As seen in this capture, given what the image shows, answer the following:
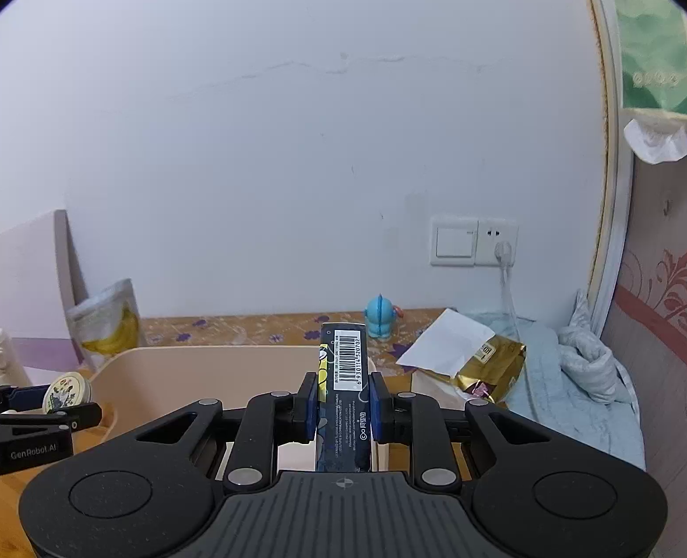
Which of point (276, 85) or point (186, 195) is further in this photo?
point (186, 195)

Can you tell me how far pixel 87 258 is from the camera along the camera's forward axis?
58.8 centimetres

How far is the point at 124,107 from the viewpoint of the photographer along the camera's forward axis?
470 mm

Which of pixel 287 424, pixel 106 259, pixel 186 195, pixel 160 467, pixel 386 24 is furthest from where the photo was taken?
pixel 106 259

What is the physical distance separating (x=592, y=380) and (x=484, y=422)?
0.495 metres

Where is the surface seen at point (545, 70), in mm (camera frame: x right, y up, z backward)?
(370, 399, -434)

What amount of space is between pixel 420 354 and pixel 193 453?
1.132 feet

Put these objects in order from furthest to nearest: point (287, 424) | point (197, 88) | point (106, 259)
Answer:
point (106, 259), point (197, 88), point (287, 424)

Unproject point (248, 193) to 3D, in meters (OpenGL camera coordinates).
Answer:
(-0.165, 0.151, -0.545)

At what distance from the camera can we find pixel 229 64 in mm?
455

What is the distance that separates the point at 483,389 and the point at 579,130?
1.786 feet

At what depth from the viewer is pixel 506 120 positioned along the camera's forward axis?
1.585 ft

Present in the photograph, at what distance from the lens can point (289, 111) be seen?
49.2 cm

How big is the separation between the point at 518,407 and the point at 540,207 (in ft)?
1.218

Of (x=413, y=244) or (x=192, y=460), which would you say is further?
(x=413, y=244)

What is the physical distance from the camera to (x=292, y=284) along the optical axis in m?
0.606

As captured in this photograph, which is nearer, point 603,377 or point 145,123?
point 603,377

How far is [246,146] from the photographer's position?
514 mm

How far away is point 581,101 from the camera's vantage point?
44.8 centimetres

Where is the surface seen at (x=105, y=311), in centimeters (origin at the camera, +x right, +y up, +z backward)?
(-35.8, -4.1, -40.0)

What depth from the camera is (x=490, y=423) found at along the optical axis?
0.074 m

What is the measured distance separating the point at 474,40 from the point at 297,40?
11.86 inches

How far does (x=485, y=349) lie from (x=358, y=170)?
34.5cm
